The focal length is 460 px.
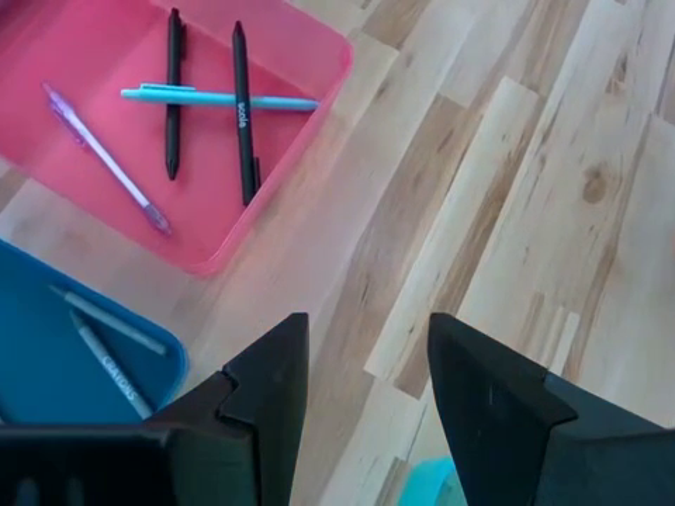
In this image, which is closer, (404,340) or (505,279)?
(404,340)

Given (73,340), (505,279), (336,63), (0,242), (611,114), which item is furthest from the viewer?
(611,114)

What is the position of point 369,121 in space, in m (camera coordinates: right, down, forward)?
(0.025, -0.105, 0.366)

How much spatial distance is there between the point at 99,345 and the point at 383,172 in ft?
0.768

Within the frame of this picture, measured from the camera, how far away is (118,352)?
11.52 inches

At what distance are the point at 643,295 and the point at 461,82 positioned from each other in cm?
22.8

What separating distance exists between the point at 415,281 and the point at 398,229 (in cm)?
4.1

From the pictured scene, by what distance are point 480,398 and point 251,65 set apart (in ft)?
1.139

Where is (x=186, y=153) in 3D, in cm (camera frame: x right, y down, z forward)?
(-11.1, -7.3, 33.5)

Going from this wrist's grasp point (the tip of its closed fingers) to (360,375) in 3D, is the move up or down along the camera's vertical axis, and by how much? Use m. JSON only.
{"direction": "down", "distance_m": 0.064}

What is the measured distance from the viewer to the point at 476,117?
0.382 metres

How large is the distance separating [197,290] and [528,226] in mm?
256

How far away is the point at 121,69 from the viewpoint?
1.133 feet

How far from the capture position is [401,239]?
0.343 meters

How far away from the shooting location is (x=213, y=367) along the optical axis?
0.299 meters

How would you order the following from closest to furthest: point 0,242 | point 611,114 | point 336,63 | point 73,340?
point 0,242
point 73,340
point 336,63
point 611,114

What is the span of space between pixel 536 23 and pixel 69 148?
0.411 meters

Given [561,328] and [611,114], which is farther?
[611,114]

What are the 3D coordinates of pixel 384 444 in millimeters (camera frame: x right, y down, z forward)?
(31, 128, 301)

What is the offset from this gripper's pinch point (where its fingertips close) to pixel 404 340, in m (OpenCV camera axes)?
(0.038, 0.042, 0.213)

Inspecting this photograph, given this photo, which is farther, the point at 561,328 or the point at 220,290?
the point at 561,328

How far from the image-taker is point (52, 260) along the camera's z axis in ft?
0.992

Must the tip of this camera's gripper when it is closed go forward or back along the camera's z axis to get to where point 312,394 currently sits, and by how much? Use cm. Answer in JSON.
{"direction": "forward", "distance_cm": 19.4}

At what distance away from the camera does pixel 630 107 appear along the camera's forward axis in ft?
1.340

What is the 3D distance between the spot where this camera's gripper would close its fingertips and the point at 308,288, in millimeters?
215

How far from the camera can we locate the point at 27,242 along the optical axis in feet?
0.996

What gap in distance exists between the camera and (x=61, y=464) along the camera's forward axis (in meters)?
0.035
